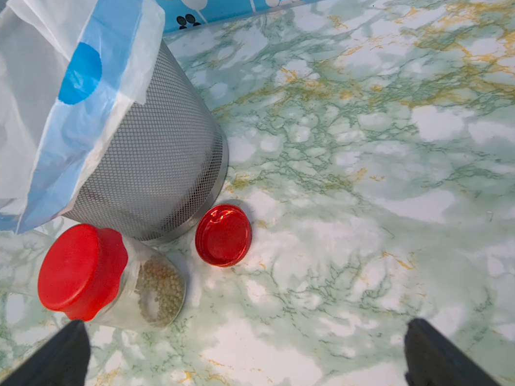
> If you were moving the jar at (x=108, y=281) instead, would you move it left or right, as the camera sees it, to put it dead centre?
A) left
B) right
B
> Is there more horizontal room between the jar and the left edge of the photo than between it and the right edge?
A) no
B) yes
A
